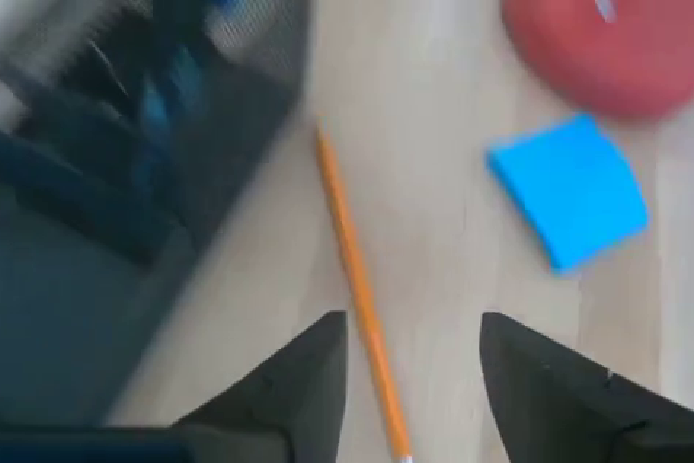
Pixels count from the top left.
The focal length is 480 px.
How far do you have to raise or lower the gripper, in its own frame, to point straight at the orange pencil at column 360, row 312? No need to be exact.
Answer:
44 millimeters down
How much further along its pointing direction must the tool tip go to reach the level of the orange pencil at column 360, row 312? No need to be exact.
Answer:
103 millimeters
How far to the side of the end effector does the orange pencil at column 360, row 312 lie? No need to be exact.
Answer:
11 millimeters left
